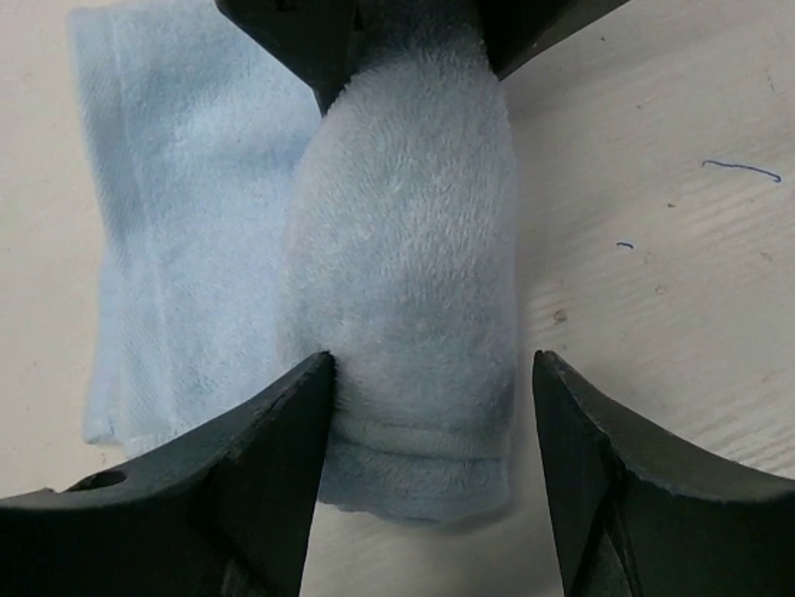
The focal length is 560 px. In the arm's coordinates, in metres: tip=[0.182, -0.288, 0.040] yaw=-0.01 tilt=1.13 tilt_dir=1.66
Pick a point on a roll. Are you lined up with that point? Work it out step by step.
Roll: at (407, 256)
Going straight down, the gripper lands at: (419, 372)
Error right in the picture ≈ 0.003 m
Error up in the picture ≈ 0.024 m
Picture right, in the arm's axes = (cos(yaw), sin(yaw)) = (cos(-0.01), sin(-0.01)) = (1.000, -0.010)
Picture up, in the arm's axes = (-sin(yaw), cos(yaw)) = (0.010, 1.000)
Move = error right × picture right + error up × picture up = 0.003 × (1.000, -0.010) + 0.024 × (0.010, 1.000) = (0.003, 0.024) m
Target = tip + move = (0.182, -0.288) + (0.003, 0.024) = (0.185, -0.264) m
Distance to move = √(0.003² + 0.024²) = 0.024 m
Lined up (within 0.02 m)? 0.024 ≥ 0.02, so no
